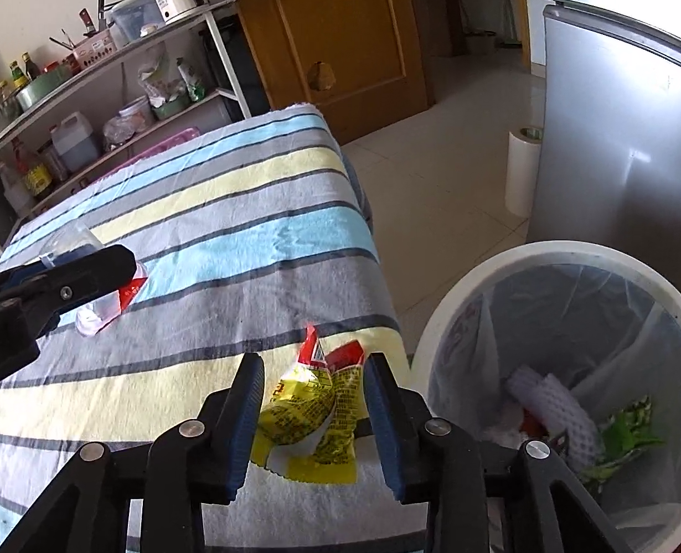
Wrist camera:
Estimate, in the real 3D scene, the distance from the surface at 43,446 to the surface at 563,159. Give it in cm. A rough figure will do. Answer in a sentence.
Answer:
The surface at 43,446 and the surface at 563,159 sit about 83cm from each other.
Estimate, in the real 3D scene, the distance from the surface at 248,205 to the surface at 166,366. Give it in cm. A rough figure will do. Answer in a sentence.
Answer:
The surface at 248,205 and the surface at 166,366 sit about 14cm from each other.
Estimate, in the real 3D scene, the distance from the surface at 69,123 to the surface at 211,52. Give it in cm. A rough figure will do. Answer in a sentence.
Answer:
The surface at 69,123 and the surface at 211,52 sit about 63cm from each other.
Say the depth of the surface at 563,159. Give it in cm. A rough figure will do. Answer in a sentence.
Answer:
Relative to the camera, the surface at 563,159 sits at a depth of 54cm.
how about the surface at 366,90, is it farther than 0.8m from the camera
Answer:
Yes.
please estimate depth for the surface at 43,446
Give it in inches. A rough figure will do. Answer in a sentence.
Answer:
In camera coordinates, the surface at 43,446 has a depth of 5in.
